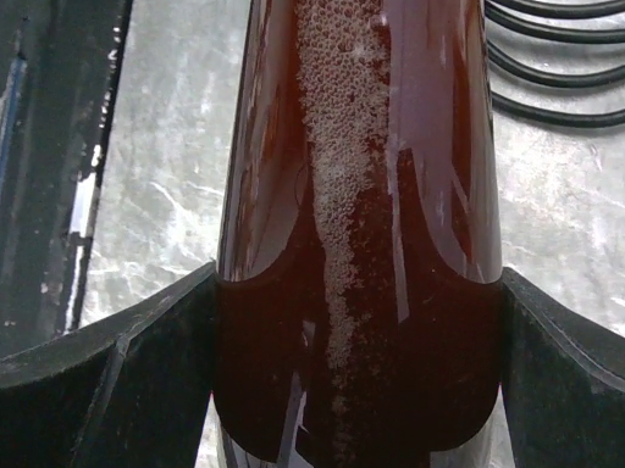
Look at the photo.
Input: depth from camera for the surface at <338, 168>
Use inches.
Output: About 3.8 inches.
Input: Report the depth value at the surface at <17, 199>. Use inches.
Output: Estimated at 12.0 inches.
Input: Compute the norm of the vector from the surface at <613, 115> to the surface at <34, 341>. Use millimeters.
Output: About 298 millimeters.
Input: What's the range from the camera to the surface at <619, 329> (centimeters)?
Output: Somewhere near 19.5 centimeters.
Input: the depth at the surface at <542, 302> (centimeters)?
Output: Depth: 10.5 centimeters.
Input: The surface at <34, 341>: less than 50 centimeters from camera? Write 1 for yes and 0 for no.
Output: 1
